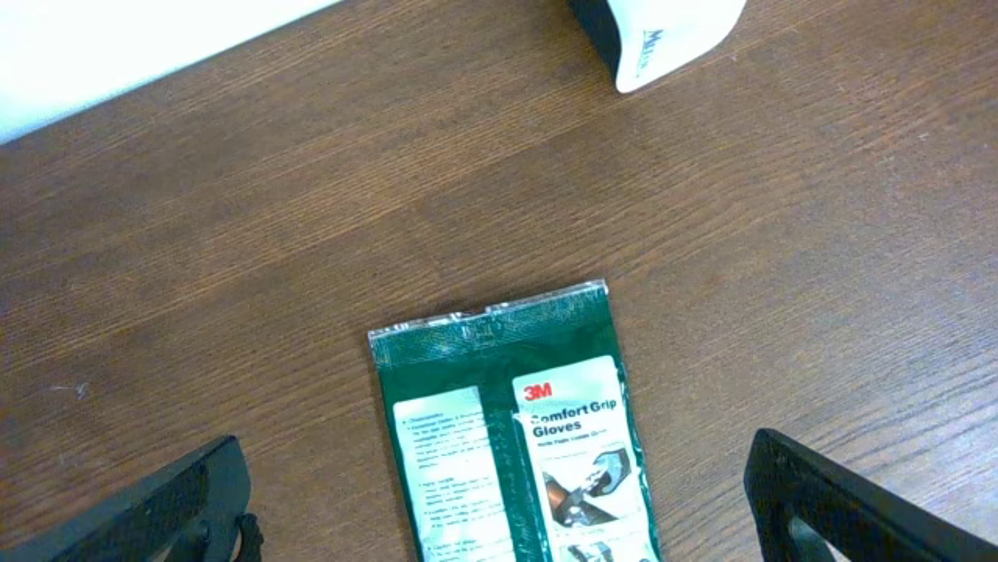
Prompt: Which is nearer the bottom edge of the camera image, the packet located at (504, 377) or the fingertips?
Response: The fingertips

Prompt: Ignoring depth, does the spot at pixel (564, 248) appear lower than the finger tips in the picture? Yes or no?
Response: No

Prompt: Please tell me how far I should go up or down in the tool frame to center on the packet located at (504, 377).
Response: 10.5 cm down

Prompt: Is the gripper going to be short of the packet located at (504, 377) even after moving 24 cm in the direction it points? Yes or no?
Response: No

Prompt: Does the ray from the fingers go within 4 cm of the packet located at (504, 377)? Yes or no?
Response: No

